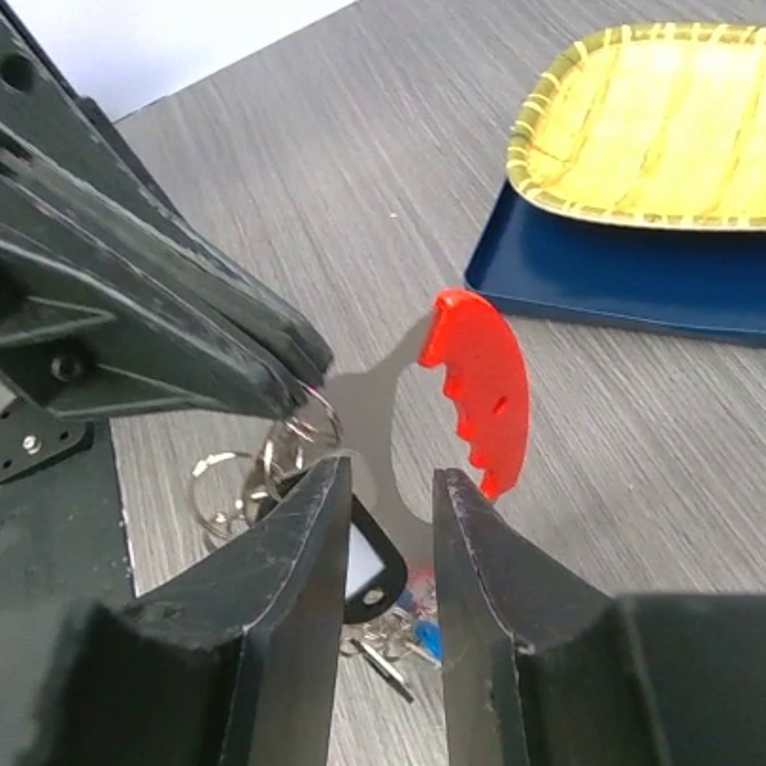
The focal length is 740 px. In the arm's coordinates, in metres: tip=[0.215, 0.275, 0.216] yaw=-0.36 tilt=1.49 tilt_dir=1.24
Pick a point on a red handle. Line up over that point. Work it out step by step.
Red handle: at (470, 340)
Spot straight below the gripper: (518, 701)
Error right in the picture ≈ 0.018 m (as if seen from straight overhead; perspective puts the point's pixel left of the landing spot)
Error up in the picture ≈ 0.035 m
Picture right, in the arm's axes = (cos(yaw), sin(yaw)) = (cos(-0.36), sin(-0.36)) = (0.936, -0.352)
Picture up, in the arm's axes = (-sin(yaw), cos(yaw)) = (0.352, 0.936)
Move = error right × picture right + error up × picture up = 0.018 × (0.936, -0.352) + 0.035 × (0.352, 0.936) = (0.029, 0.026) m
New position = tip + move = (0.215, 0.275) + (0.029, 0.026) = (0.244, 0.301) m
Length of the move = √(0.029² + 0.026²) = 0.039 m
Already lined up (within 0.02 m)? 0.039 ≥ 0.02, so no
